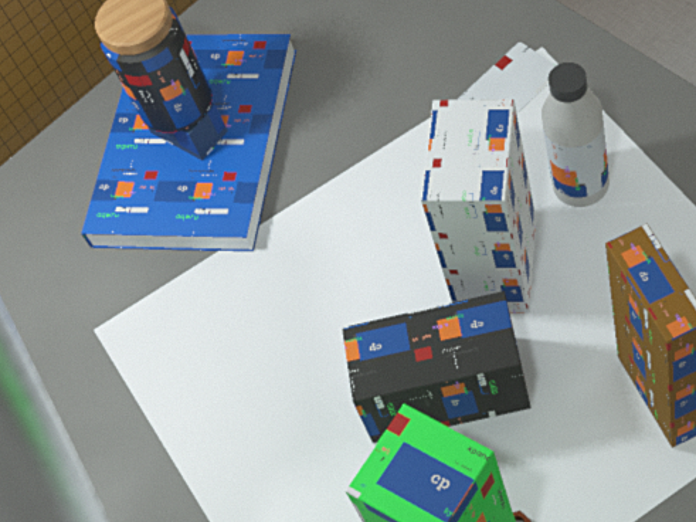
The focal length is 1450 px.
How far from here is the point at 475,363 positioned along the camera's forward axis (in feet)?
3.578

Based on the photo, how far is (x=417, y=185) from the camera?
4.203 feet

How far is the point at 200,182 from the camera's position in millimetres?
1301

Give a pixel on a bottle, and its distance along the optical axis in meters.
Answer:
[574,138], 1.148 meters

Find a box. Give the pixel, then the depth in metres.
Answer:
(438, 511), 0.896 metres

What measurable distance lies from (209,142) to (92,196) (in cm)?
11.5

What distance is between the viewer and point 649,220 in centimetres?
121.3

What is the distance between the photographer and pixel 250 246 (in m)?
1.277

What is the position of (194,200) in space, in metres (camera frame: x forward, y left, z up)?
(1.292, 0.135, 0.053)

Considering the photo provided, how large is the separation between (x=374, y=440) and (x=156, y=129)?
0.339 metres

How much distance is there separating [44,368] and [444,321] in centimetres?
36.8

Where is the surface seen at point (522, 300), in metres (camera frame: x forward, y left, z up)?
(1.174, -0.142, -0.032)

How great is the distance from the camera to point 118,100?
55.21 inches

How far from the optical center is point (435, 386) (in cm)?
109.4

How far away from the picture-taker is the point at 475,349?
1097 mm
